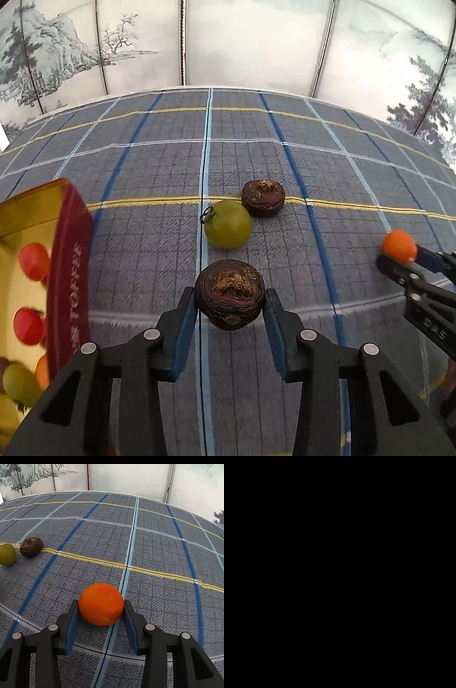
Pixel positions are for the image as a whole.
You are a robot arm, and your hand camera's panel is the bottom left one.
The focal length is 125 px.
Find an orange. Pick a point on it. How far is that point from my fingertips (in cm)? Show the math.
Where the fingertips would meet: pixel (101, 606), depth ~ 12.9 cm
Orange: pixel (101, 604), depth ~ 9.8 cm
Forward = object depth - fingertip depth = 9.8 - 12.9 = -3.1 cm
Right of the fingertips ~ 0.0 cm
Down from the fingertips ~ -1.1 cm
Total distance = sqrt(forward**2 + right**2 + down**2) = sqrt((-3.1)**2 + 0.0**2 + (-1.1)**2) = 3.3 cm
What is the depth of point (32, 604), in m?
0.126
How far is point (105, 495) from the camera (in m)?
0.359
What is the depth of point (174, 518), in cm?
27.2
